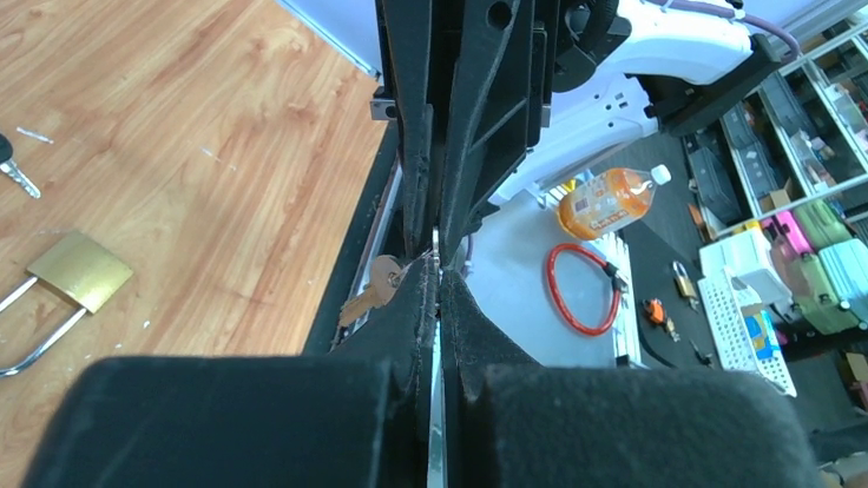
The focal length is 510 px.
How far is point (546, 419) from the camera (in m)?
0.033
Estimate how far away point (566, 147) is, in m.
0.543
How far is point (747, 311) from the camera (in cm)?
132.7
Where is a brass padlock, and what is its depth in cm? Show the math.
Position in the image: (79, 266)
Endpoints: (17, 287), (64, 334)
Size in the image = sqrt((64 - 17)^2 + (334 - 287)^2) = 66 px
True size: about 4.8 cm
Depth = focal length * true size / size in the image = 510 * 4.8 / 66 = 37.1 cm
